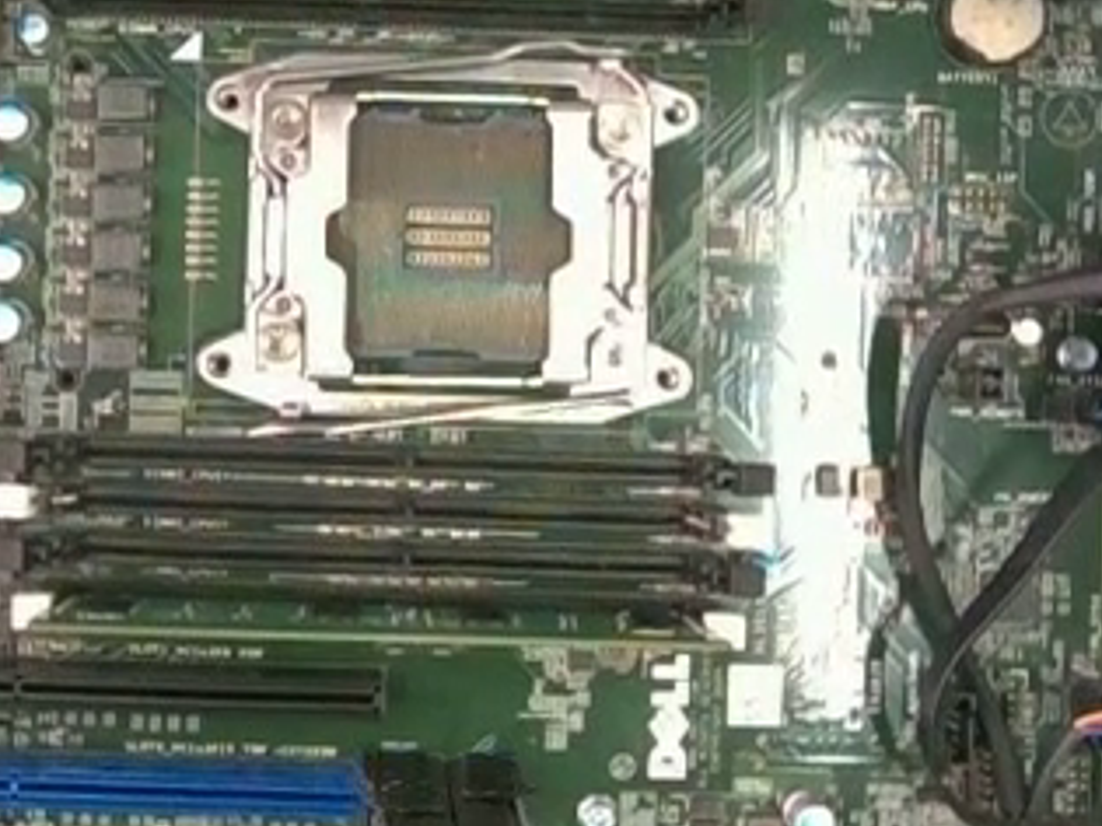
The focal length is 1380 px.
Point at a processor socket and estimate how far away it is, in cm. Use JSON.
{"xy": [446, 204], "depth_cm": 29.1}
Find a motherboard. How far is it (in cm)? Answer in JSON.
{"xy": [369, 267], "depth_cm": 29.0}
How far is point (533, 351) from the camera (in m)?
0.290
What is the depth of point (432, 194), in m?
0.291
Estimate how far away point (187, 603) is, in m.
0.293
